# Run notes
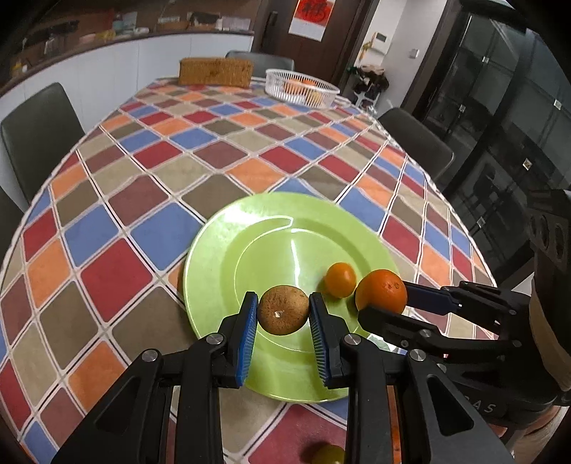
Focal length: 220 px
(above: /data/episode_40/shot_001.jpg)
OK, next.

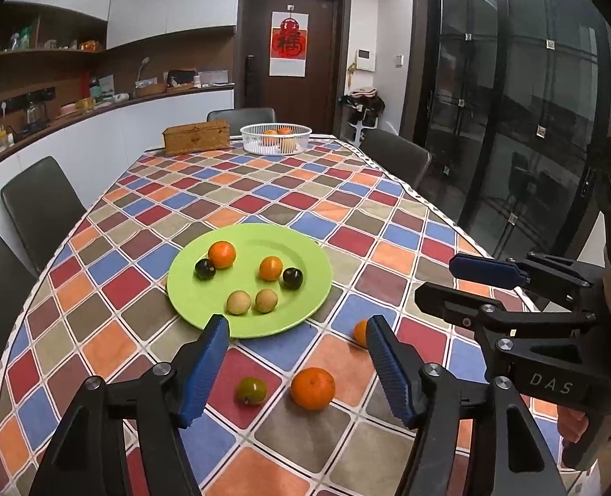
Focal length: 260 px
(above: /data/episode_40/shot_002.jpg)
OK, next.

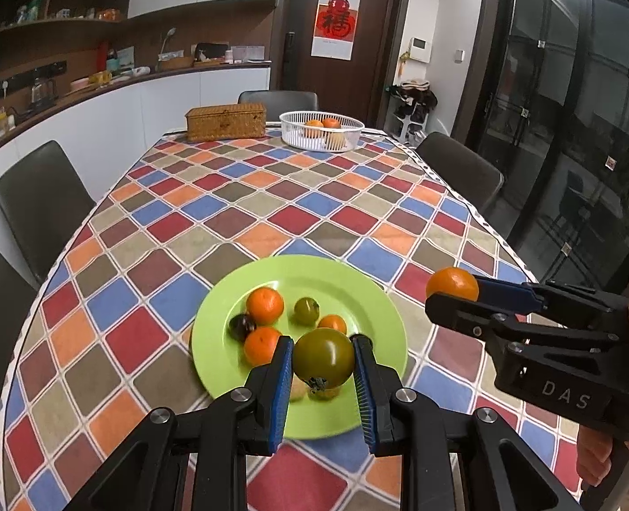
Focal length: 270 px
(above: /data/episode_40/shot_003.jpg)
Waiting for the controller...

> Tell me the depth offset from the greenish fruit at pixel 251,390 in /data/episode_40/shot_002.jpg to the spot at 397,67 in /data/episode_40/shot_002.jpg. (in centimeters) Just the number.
139.5
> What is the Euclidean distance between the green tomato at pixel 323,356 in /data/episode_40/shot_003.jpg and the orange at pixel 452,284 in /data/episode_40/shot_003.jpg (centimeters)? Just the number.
9.1
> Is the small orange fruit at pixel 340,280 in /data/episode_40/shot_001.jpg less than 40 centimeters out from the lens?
Yes
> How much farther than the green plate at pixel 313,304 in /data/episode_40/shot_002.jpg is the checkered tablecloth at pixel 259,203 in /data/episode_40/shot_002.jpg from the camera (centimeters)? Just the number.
23.4
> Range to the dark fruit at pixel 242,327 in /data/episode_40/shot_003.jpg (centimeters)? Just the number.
24.8
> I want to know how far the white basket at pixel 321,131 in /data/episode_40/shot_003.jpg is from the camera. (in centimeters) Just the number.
69.5
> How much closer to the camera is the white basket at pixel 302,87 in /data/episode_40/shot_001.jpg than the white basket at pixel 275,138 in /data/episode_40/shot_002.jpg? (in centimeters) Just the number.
22.4
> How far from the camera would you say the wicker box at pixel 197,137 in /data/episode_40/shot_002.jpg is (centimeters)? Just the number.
82.2
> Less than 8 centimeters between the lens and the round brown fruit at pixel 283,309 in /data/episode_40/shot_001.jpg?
No
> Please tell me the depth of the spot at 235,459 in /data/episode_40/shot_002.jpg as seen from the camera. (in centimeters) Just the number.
15.8
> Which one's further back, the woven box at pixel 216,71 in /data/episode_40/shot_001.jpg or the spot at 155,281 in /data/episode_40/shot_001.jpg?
woven box at pixel 216,71 in /data/episode_40/shot_001.jpg
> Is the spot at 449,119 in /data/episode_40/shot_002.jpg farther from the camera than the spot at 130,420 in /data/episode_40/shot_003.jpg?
Yes
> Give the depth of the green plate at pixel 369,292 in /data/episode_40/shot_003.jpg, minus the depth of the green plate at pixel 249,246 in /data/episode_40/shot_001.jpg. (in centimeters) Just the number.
9.8
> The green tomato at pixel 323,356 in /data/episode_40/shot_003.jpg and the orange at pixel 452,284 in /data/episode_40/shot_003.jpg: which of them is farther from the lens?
orange
